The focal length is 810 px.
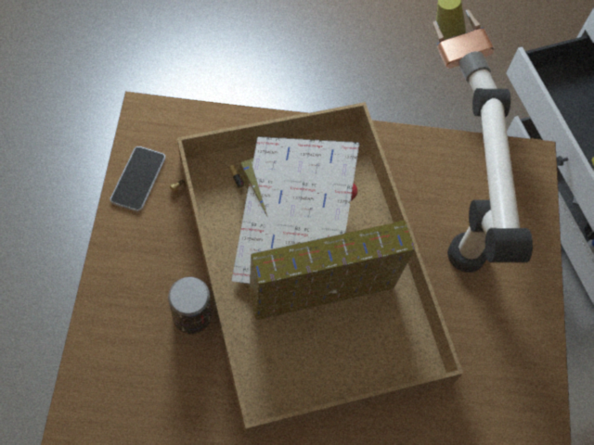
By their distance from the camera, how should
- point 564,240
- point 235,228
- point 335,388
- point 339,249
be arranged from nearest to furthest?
point 339,249, point 335,388, point 235,228, point 564,240

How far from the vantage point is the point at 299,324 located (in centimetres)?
154.6

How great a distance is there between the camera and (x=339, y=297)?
1546 millimetres

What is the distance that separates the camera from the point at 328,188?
5.107ft

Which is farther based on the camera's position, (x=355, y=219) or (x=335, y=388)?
(x=355, y=219)

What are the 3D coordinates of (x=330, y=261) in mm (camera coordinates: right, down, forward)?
(58, 68, 1383)

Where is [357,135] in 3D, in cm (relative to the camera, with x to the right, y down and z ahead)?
(13.1, -18.7, 174.4)

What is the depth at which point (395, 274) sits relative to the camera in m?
1.51

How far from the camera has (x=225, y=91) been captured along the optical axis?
105.46 inches

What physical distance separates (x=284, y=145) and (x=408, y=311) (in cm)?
40.8

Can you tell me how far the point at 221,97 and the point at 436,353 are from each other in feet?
4.62

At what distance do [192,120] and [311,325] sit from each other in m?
0.52

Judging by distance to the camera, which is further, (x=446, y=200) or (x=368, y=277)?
(x=446, y=200)

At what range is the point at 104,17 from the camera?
2786 millimetres

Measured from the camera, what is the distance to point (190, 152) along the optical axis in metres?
1.68

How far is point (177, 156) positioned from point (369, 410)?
2.147 ft

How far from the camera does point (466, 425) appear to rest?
58.33 inches
